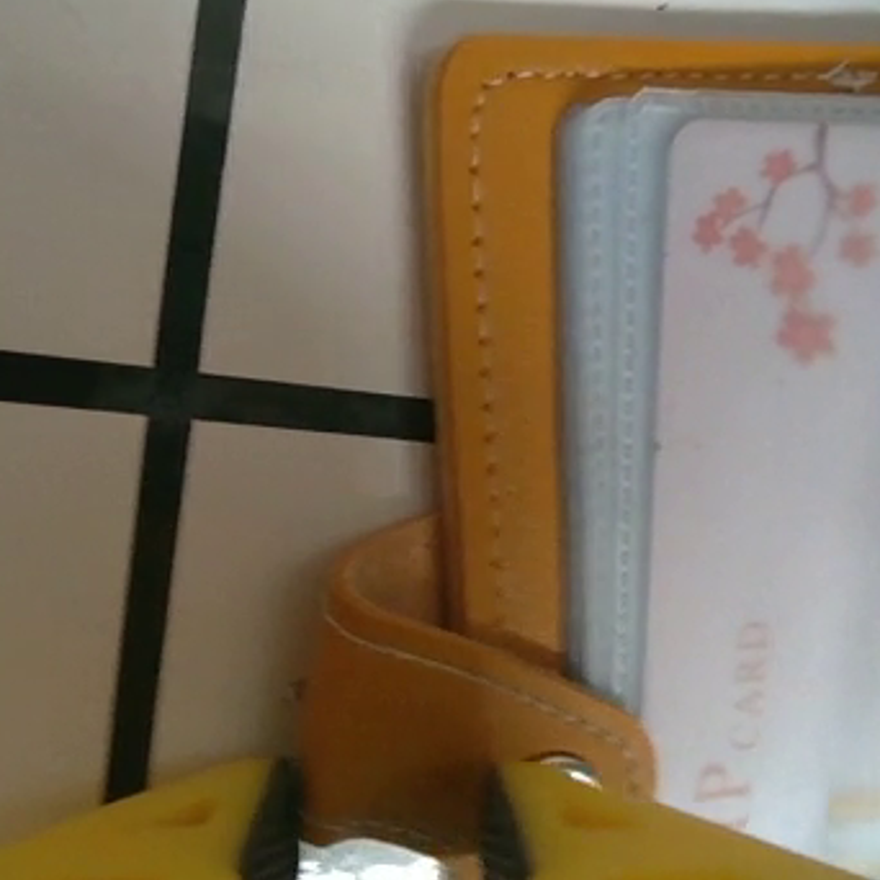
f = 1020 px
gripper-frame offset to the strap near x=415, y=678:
0.3 cm right, 1.2 cm up, 0.4 cm forward
